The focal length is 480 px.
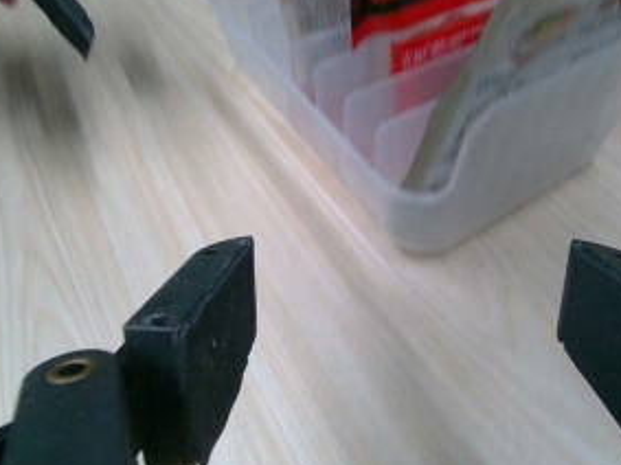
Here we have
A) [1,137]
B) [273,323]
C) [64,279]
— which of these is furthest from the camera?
[1,137]

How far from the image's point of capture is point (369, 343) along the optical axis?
201 millimetres

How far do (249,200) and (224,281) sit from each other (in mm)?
179

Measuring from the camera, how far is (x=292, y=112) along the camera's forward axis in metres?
0.261

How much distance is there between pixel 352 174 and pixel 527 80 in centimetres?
9.0

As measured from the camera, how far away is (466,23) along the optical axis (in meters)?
0.204

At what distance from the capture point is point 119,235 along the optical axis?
257 millimetres

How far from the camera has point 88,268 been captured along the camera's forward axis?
247 mm

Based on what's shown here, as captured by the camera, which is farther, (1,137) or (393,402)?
(1,137)

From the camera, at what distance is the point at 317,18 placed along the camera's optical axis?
22.3 cm

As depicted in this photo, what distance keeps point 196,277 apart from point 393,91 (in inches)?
6.04

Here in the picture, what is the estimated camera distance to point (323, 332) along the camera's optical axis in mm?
208

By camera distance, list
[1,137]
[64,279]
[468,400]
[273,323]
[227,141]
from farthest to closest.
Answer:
[1,137] → [227,141] → [64,279] → [273,323] → [468,400]

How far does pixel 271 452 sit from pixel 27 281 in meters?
0.151

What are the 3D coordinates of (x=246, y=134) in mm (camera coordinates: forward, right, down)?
(292, -37, -59)

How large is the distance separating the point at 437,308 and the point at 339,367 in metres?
0.050

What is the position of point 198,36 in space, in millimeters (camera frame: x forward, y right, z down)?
(366, -82, -147)

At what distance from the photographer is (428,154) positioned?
0.175 meters

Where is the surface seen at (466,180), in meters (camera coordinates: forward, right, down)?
(0.174, 0.059, -0.019)

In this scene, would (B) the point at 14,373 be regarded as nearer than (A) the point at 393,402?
No

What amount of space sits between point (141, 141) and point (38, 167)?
0.060 m

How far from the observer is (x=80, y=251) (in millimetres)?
254

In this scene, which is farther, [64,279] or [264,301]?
[64,279]
